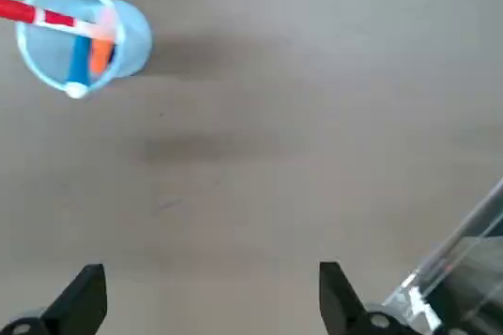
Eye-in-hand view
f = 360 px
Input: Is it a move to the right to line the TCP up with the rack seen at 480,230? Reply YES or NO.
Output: YES
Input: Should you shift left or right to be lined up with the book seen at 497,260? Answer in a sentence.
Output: The book seen at 497,260 is positioned to the gripper's right.
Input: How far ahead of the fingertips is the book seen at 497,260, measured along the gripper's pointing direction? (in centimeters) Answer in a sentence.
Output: The along-axis distance from the fingertips to the book seen at 497,260 works out to 20.7 centimeters.
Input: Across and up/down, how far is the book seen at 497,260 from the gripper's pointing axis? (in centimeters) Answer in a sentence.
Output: The in-plane displacement from the gripper axis to the book seen at 497,260 amounts to 27.8 centimeters to the right and 9.7 centimeters down.
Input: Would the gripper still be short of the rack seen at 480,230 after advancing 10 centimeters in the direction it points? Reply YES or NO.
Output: YES
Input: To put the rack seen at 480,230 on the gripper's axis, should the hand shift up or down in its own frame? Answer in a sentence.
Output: For pointing at the rack seen at 480,230, the required vertical shift in the end effector's frame is down.
